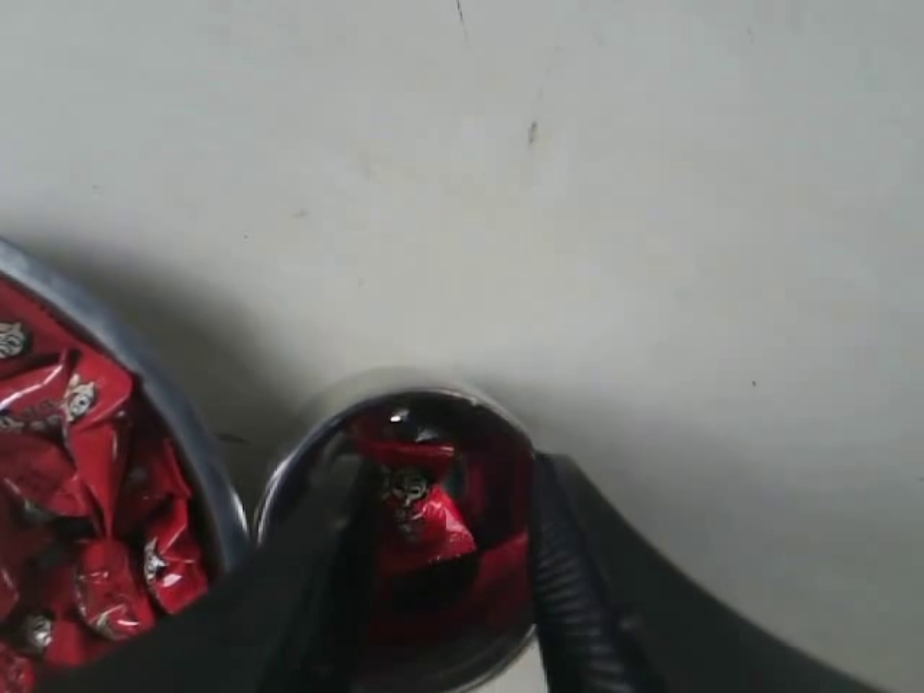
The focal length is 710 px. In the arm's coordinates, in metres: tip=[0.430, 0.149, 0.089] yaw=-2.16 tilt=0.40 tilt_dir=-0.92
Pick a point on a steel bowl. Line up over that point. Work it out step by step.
Steel bowl: pixel (217, 506)
Going straight down, the gripper lands at: (414, 437)
Gap right in the picture ≈ -0.050 m
Gap up in the picture ≈ -0.017 m
Picture right, in the arm's axes = (cos(yaw), sin(yaw)) = (cos(-2.16), sin(-2.16)) = (-0.556, -0.831)
Picture up, in the arm's axes = (-sin(yaw), cos(yaw)) = (0.831, -0.556)
Move = gap right × picture right + gap up × picture up = -0.050 × (-0.556, -0.831) + (-0.017) × (0.831, -0.556) = (0.014, 0.051) m
New position = tip + move = (0.430, 0.149) + (0.014, 0.051) = (0.444, 0.200) m
Distance to move = √(0.014² + 0.051²) = 0.053 m
Lined up before the move (within 0.02 m)? 0.053 ≥ 0.02, so no
